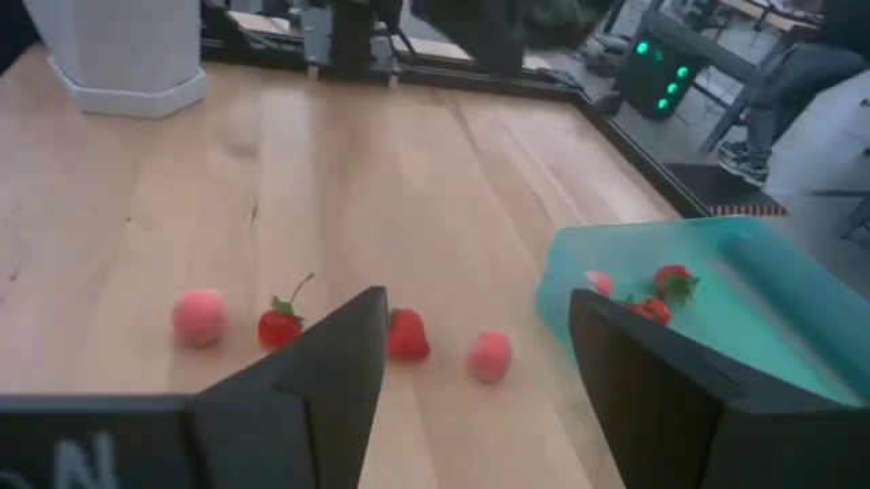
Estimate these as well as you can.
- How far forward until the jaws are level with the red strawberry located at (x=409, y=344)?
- About 5.9 inches
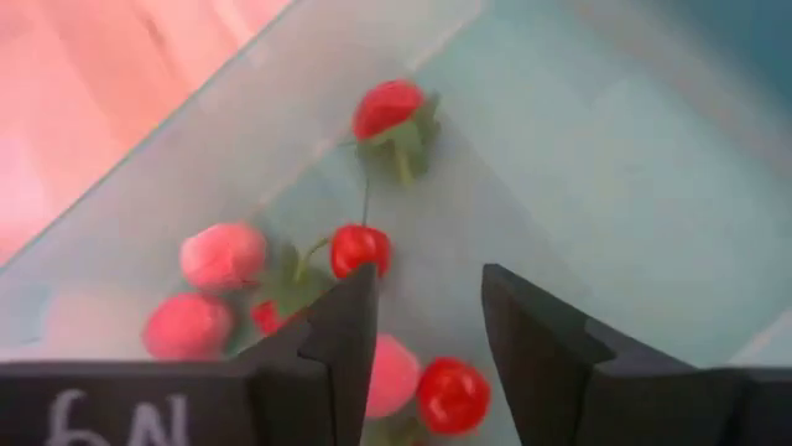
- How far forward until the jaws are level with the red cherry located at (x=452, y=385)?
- About 0.5 inches
